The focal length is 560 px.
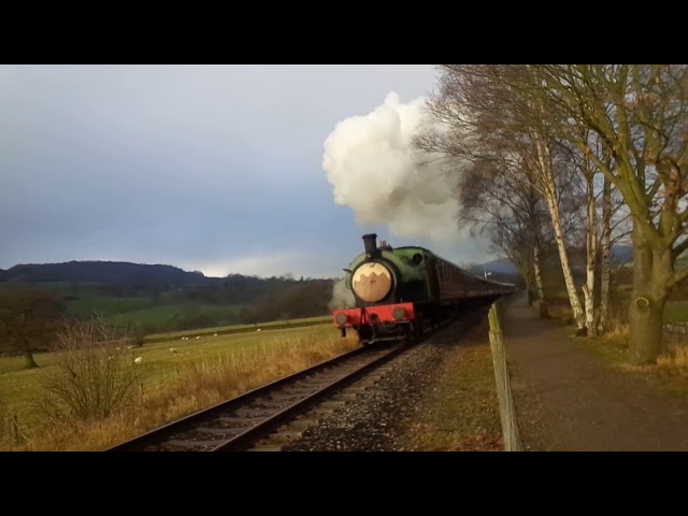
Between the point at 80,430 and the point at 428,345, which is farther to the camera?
the point at 428,345

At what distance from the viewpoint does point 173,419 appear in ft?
26.8

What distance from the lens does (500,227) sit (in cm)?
2703

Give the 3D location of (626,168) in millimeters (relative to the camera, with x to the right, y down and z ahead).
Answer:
(4513, -1436, 8961)

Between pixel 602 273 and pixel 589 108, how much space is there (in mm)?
7428

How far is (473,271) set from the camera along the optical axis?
94.8ft

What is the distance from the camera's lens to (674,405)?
250 inches

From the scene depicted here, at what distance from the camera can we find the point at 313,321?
58.1 ft

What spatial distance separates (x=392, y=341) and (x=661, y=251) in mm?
8927

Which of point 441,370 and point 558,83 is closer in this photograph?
point 558,83

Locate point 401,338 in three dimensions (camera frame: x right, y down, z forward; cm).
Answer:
(166, 232, 1620)

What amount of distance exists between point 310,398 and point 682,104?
667 cm

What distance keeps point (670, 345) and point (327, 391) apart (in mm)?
6418

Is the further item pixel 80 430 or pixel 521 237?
pixel 521 237

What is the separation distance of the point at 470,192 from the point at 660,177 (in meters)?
12.7

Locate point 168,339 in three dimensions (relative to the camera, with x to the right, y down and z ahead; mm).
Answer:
(-3157, 1458, 10062)

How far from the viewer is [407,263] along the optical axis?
14828 millimetres

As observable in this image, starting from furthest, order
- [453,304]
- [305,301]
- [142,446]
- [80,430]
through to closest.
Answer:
1. [453,304]
2. [305,301]
3. [80,430]
4. [142,446]

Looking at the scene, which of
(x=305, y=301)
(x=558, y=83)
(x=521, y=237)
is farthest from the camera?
(x=521, y=237)

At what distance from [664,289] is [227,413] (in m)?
6.94

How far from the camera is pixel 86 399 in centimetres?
823

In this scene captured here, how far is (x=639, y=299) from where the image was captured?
9.01 m

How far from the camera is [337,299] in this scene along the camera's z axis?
1612 cm
